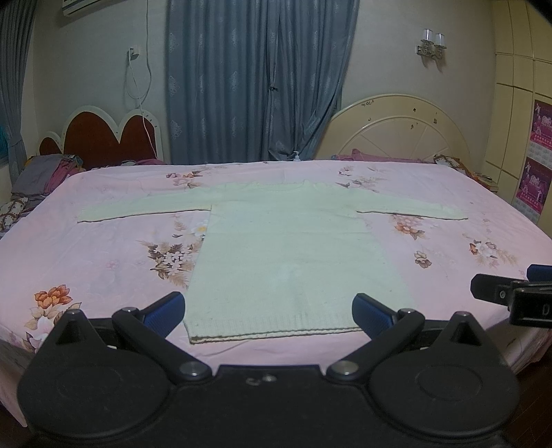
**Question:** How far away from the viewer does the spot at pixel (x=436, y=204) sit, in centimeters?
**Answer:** 68.2 cm

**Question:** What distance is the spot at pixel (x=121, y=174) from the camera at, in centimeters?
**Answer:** 81.2 cm

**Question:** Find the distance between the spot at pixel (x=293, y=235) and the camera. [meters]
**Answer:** 0.529 m

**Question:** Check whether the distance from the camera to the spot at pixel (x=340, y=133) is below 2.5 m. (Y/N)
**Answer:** Y

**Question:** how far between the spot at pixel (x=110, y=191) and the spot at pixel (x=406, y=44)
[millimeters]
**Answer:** 2393 mm

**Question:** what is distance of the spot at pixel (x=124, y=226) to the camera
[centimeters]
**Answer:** 54.6 cm

